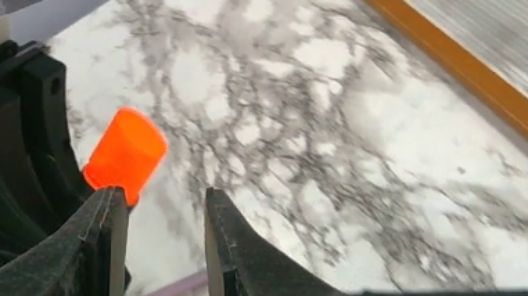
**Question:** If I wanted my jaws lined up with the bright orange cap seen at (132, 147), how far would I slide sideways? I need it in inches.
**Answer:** left by 0.6 inches

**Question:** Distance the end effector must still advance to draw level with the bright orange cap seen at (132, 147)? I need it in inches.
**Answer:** approximately 2.0 inches

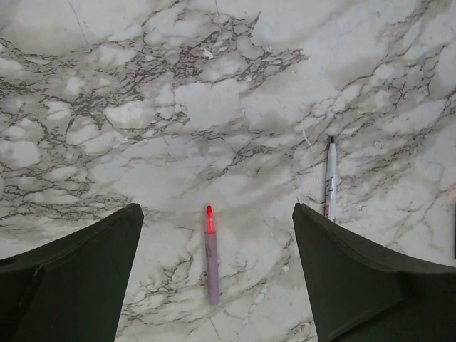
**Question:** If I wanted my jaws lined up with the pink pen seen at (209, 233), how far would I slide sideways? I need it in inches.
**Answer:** left by 0.5 inches

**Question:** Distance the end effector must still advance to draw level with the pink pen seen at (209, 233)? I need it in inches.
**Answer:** approximately 1.8 inches

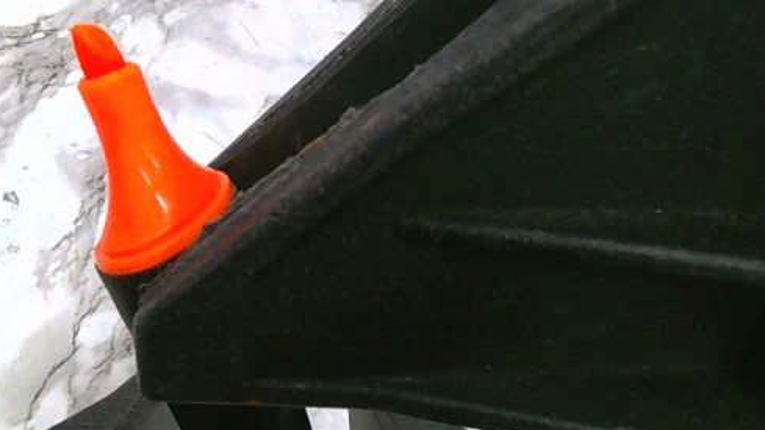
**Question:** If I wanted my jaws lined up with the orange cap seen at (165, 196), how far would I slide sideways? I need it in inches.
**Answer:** left by 0.4 inches

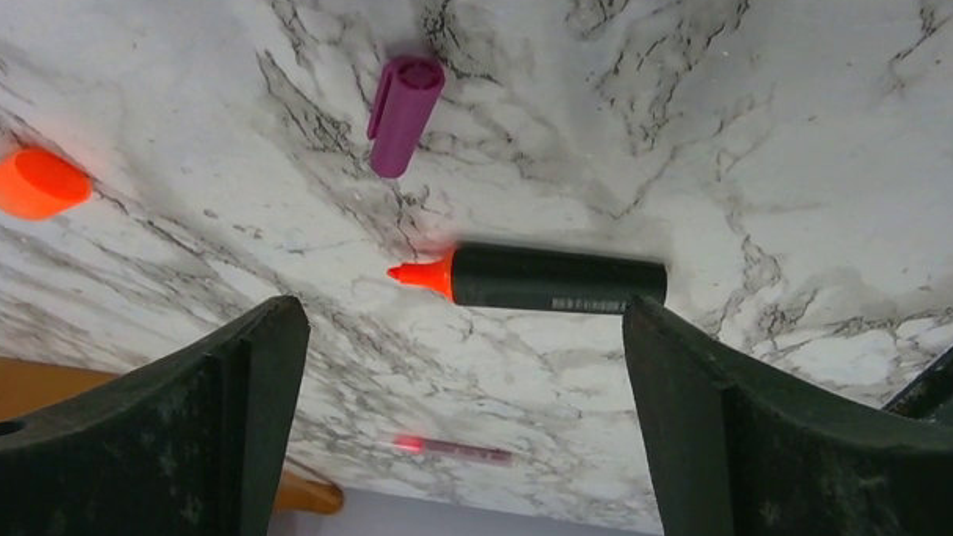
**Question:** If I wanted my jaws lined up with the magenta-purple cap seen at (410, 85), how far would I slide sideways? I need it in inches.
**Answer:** left by 0.5 inches

